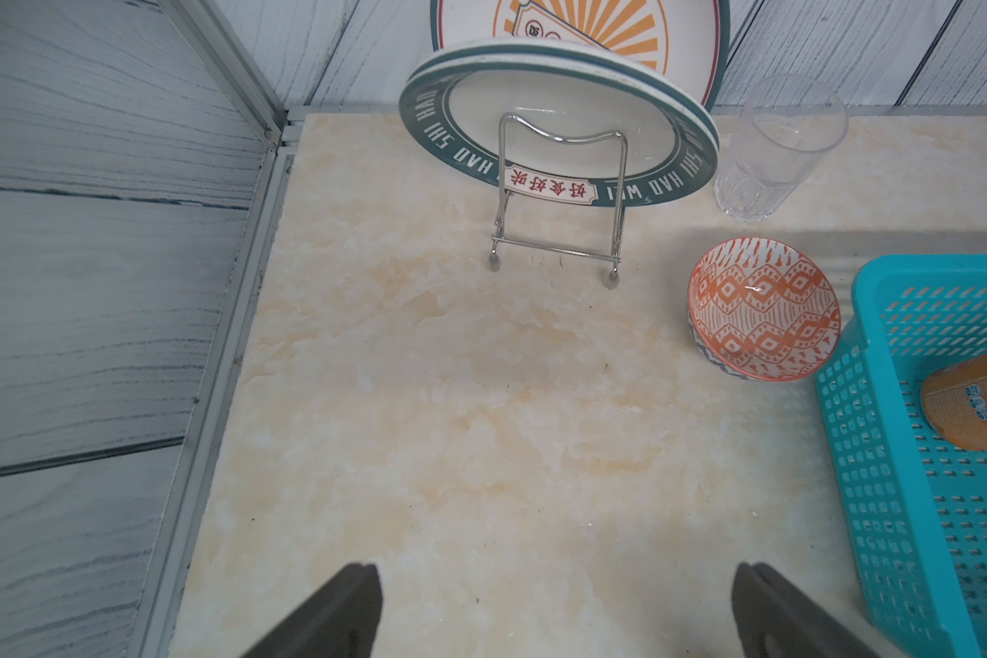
Q: Measure the sideways offset of the orange-patterned bowl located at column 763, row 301 from the jaws. (Unit: centimetres)
A: From here, 19.1 centimeters to the right.
Q: The turquoise basket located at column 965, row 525 within 100 centimeters of the fingers' ends?
A: Yes
Q: How far ahead of your fingertips is the orange-patterned bowl, counting only the way the gripper faces (centimetres)?
A: Looks like 25.9 centimeters.
